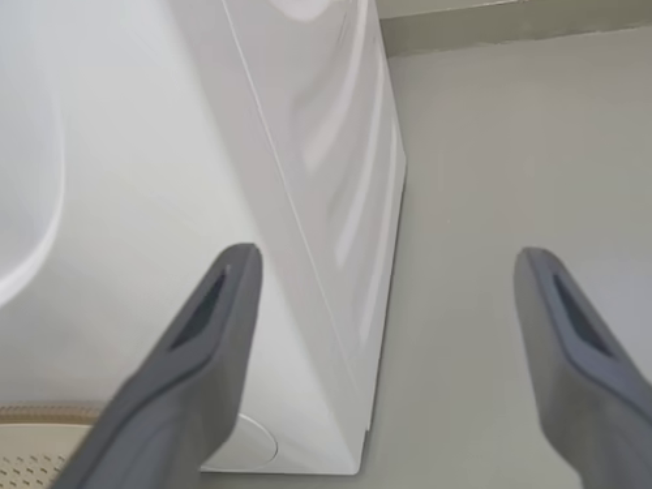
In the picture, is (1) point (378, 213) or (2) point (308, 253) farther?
(1) point (378, 213)

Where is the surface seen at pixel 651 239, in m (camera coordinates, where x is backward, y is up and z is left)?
(-0.568, 0.003, -0.293)

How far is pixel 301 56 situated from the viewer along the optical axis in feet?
1.241

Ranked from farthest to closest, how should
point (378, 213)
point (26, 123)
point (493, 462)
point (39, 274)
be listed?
point (378, 213) → point (493, 462) → point (39, 274) → point (26, 123)

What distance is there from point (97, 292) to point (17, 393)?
153 mm

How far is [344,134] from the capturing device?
47.0 cm

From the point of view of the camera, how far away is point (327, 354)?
0.419 metres

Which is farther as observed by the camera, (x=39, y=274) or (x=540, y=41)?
(x=540, y=41)

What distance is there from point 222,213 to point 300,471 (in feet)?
0.828

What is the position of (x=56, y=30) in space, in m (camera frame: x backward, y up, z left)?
(-0.256, 0.086, 0.109)

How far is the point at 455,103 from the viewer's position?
0.791 m

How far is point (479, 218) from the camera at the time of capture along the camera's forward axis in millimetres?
645

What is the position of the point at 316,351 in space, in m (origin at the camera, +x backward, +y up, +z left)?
(-0.394, -0.063, 0.006)

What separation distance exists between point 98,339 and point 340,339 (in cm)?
15.1

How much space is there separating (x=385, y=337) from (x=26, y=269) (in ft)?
1.002

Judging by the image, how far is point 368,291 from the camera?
519 millimetres

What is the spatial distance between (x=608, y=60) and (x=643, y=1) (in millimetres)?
108

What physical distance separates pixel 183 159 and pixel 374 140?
303 millimetres

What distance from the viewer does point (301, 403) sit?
0.417 m

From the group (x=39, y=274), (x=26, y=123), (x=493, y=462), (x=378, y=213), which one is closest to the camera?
(x=26, y=123)

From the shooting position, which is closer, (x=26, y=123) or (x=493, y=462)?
(x=26, y=123)

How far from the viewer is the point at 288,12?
14.05 inches

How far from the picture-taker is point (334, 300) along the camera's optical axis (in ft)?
1.421
